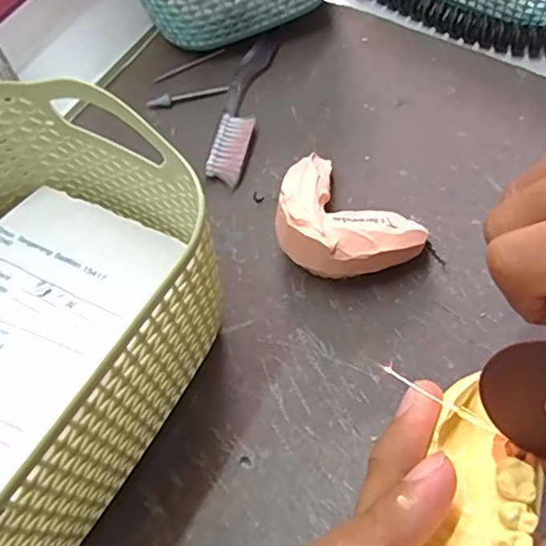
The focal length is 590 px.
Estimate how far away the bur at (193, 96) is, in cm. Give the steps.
Opposite edges: (146, 106), (228, 86)
Real span ≈ 4.4 cm
Apparent span = √((228 − 146)² + (106 − 86)²) = 84 px
Depth = focal length × real span ÷ apparent span = 590 × 4.4 ÷ 84 = 30.9 cm
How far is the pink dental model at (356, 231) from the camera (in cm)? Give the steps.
Opposite edges: (290, 166), (419, 256)
Real span ≈ 6.7 cm
Apparent span = √((419 − 290)² + (256 − 166)²) = 157 px
Depth = focal length × real span ÷ apparent span = 590 × 6.7 ÷ 157 = 25.2 cm
